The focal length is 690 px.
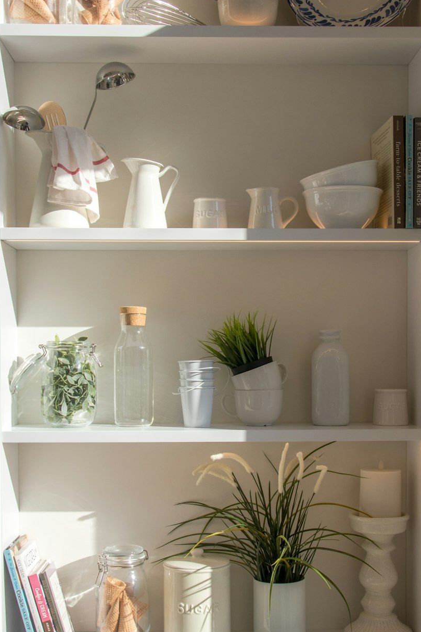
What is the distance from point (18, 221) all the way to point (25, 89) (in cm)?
31

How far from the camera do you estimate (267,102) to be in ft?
5.28

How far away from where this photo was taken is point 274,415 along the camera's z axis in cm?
149

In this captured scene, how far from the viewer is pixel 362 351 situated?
161 cm

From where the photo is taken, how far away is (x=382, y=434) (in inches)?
56.3

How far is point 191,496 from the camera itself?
62.9 inches

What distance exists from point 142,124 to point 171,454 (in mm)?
772

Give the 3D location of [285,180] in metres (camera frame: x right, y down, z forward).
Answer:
(0.18, -0.32, 1.61)

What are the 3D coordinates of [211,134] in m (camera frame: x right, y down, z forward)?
(0.00, -0.43, 1.61)

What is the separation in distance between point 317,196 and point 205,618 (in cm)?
91

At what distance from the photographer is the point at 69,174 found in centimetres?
142

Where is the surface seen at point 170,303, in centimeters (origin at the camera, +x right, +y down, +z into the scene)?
(-9, -3, 160)

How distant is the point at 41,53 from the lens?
153cm

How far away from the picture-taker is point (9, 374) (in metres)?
1.51

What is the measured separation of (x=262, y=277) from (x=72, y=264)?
0.44m

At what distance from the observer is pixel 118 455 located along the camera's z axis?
1.60m

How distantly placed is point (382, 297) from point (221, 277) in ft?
1.25

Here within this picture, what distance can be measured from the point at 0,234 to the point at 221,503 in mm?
777
